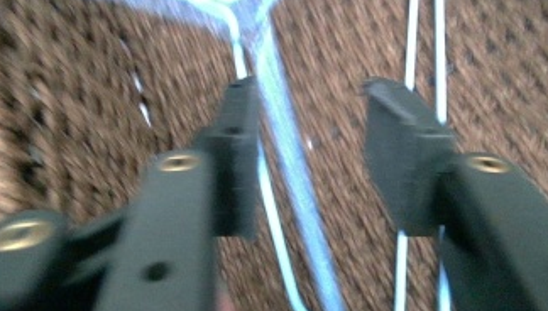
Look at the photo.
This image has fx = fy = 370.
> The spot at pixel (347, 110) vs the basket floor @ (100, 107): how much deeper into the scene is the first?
4.1cm
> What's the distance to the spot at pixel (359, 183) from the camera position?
18.3cm
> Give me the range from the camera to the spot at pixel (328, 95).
19.9cm
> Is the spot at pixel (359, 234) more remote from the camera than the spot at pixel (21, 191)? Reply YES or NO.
YES
